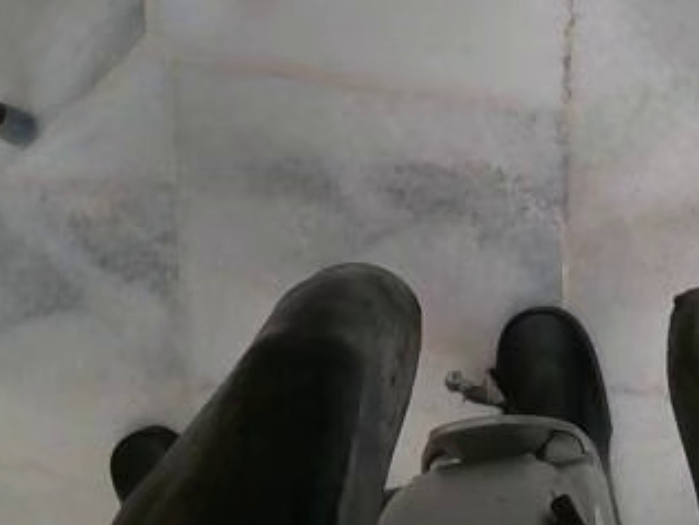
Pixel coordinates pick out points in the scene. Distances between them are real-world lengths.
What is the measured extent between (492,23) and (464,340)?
22.8 cm

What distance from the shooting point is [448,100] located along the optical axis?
631 mm

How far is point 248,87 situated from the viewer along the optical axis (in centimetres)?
67.1

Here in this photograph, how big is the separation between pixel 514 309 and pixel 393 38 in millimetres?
213

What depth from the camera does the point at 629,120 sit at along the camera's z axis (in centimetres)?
59.9

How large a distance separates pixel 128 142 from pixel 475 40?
0.27 metres

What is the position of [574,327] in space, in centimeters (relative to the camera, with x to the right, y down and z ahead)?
(15.8, 4.6, 61.0)

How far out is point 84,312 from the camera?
0.72m

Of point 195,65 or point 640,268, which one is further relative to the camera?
point 195,65

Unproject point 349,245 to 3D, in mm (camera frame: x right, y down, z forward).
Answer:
(1, -12, 657)

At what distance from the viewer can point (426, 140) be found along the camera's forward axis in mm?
637

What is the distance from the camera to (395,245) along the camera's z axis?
0.65 m

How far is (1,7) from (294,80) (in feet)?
0.78

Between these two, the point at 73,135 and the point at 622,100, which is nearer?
the point at 622,100

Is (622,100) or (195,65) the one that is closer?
(622,100)

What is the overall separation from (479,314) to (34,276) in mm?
347

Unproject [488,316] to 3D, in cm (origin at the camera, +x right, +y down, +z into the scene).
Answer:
(10.0, 3.9, 63.3)

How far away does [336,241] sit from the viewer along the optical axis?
66.0 centimetres

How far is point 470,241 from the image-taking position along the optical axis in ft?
2.08

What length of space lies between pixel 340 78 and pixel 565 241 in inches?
7.91

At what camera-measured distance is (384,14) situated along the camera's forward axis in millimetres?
640
